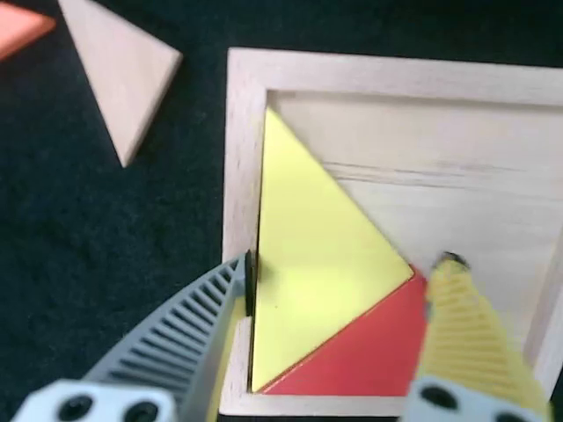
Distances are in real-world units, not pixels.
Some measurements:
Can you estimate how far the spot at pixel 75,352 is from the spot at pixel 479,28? 15.7 centimetres
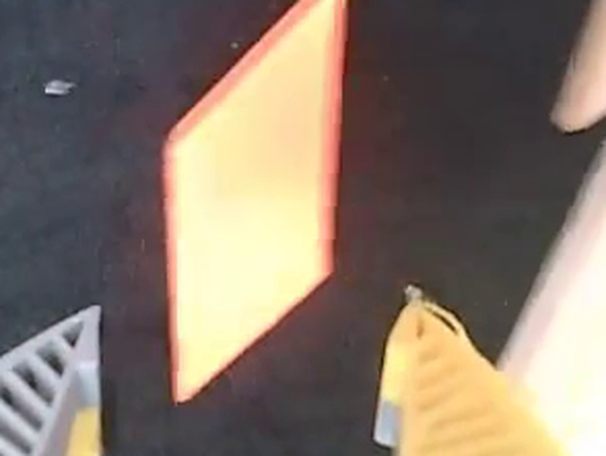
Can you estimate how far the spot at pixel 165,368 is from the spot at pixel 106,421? 1.4 centimetres
